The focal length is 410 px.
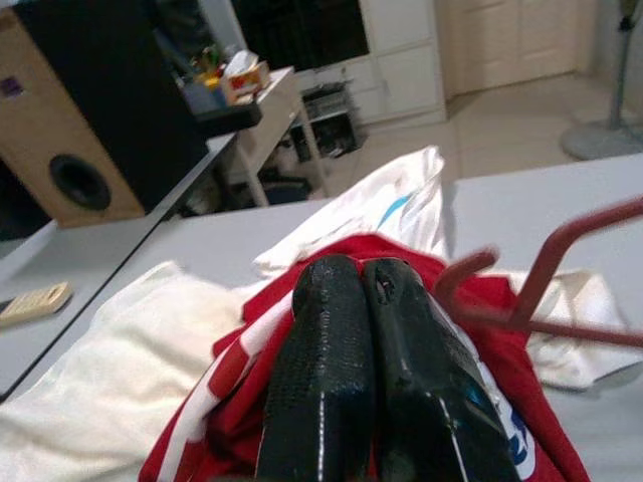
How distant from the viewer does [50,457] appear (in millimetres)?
351

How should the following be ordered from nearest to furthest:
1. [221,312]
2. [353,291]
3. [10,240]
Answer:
[353,291], [221,312], [10,240]

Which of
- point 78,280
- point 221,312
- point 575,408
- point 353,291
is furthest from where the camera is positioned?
point 78,280

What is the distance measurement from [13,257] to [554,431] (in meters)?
0.879

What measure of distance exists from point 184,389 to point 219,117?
0.723 meters

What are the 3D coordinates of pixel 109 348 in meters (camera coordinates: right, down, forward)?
(-0.222, 0.107, 0.419)

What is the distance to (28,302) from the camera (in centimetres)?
56.0

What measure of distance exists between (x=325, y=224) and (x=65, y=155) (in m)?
0.476

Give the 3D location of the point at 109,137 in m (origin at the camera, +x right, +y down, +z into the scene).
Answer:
(-0.343, -0.171, 0.647)

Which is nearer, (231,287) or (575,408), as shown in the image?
(575,408)

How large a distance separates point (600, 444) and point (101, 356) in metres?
0.427

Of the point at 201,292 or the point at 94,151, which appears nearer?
the point at 201,292

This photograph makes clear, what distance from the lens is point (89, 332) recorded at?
457mm

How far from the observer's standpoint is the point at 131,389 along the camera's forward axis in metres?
0.375

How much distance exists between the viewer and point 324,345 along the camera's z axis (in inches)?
2.44

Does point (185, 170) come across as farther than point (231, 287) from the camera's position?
Yes

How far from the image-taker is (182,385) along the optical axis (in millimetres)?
361

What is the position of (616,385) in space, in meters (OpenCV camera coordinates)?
(0.191, 0.092, 0.268)

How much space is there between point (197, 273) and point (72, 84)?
13.68 inches

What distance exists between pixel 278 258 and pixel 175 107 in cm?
50.8

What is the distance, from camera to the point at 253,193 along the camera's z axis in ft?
3.483

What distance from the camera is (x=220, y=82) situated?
1.019 m

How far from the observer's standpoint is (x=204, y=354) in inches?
14.27
